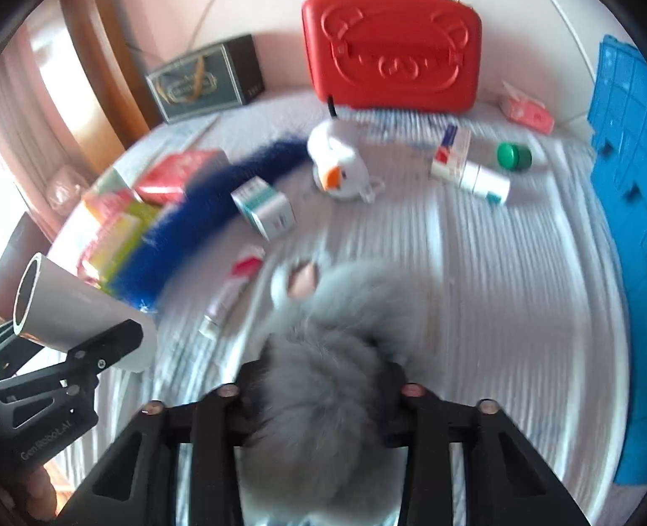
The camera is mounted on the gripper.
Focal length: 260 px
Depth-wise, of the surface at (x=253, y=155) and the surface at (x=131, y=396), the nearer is the surface at (x=131, y=396).
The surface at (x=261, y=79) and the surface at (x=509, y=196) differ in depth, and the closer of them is the surface at (x=509, y=196).
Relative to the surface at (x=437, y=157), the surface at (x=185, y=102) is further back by 0.221 m.
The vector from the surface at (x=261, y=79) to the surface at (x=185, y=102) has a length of 0.200 m.
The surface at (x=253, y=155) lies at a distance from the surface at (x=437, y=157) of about 0.229 m.
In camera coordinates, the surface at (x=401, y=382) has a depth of 0.088 m.
